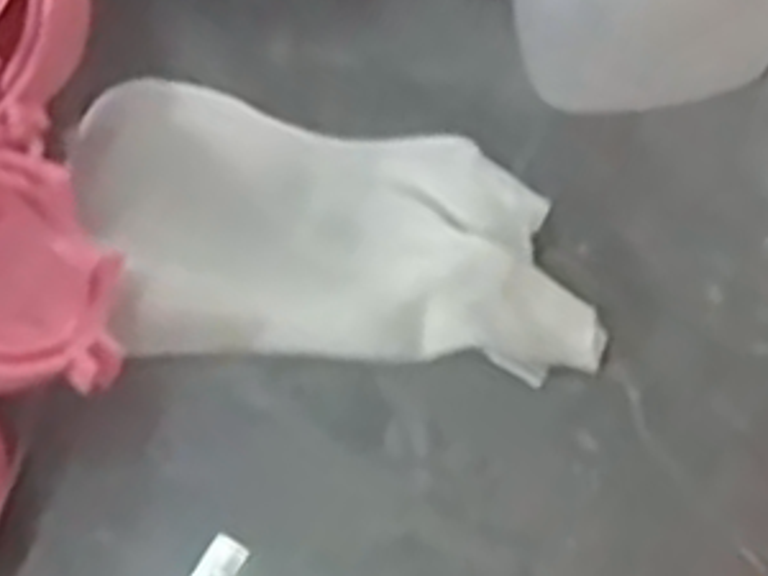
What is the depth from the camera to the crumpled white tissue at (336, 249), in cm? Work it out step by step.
Edges: (71, 182), (547, 216)
True span parallel to the image plane ≈ 5.9 cm
Span in pixels = √((547 − 71)² + (216 − 182)²) = 477 px
Focal length ≈ 1490 px
Depth = focal length × true span / span in pixels = 1490 × 5.9 / 477 = 18.4 cm
